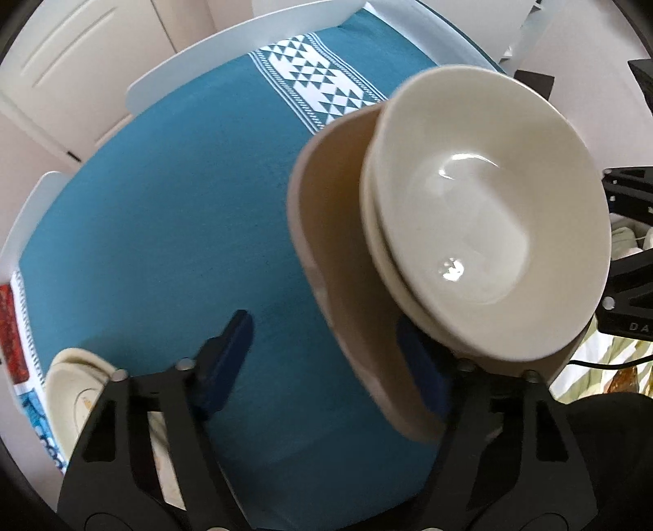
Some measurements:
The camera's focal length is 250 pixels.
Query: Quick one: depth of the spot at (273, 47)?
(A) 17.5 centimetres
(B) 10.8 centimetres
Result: A
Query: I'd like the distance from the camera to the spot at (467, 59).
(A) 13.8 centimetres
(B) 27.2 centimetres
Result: A
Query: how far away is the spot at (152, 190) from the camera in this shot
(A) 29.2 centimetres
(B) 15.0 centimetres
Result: B
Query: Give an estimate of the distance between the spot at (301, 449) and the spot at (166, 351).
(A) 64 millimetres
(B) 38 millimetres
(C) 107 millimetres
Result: C
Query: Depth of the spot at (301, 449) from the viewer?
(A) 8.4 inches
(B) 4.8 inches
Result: B
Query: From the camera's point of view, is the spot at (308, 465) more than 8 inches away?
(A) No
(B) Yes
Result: A
